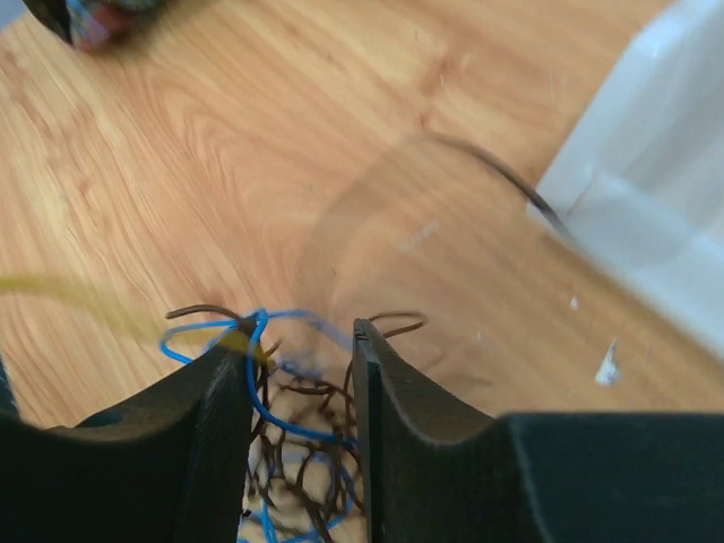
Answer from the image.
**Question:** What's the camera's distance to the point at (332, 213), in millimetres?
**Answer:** 243 millimetres

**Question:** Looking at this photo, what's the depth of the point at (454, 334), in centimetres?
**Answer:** 20.7 centimetres

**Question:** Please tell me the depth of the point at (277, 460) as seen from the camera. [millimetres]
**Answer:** 201 millimetres

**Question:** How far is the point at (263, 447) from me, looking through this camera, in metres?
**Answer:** 0.205 metres

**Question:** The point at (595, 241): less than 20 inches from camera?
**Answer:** yes

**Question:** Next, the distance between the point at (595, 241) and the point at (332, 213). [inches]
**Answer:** 4.7 inches

